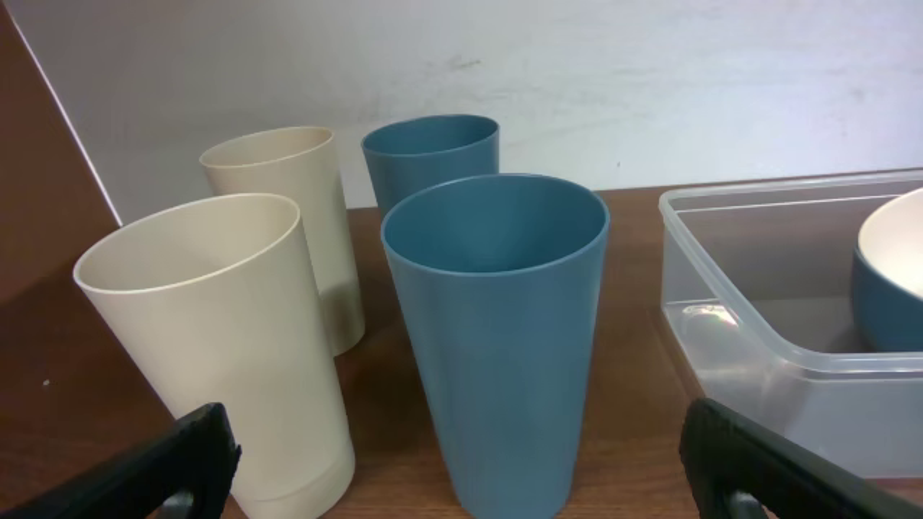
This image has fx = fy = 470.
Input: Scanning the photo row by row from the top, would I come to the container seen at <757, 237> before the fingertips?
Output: Yes.
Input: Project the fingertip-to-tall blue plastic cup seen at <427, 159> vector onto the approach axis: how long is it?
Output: Roughly 0.210m.
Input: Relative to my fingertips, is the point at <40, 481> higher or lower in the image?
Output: The point at <40, 481> is lower in the image.
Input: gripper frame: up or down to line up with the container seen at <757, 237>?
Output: It's down.
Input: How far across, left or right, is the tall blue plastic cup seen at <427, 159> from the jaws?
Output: Something like 0.021m left.
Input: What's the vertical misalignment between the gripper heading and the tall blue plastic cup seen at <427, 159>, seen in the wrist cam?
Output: Estimate: 0.003m up.
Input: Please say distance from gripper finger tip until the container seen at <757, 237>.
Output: The container seen at <757, 237> is 0.347m away.
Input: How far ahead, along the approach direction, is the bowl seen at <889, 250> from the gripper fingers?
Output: I'd say 0.199m.
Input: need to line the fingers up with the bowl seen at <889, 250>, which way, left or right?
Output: Pretty sure it's right.
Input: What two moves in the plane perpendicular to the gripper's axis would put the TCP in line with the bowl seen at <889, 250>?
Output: It's 0.273m right and 0.052m down in the gripper's frame.
